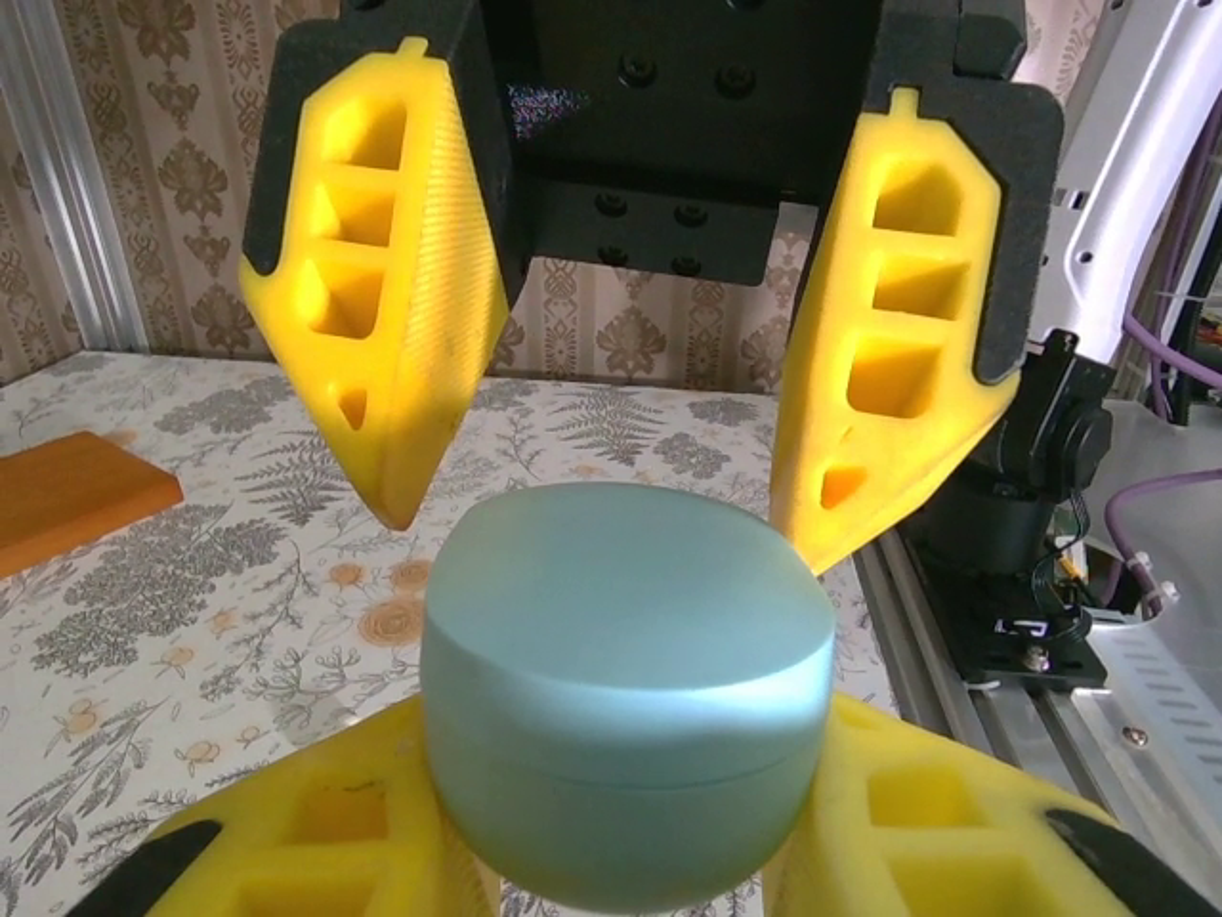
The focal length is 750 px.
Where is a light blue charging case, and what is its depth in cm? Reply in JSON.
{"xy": [625, 654], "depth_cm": 5.8}
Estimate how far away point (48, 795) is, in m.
0.30
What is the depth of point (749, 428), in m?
0.62
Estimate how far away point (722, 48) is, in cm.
11.5
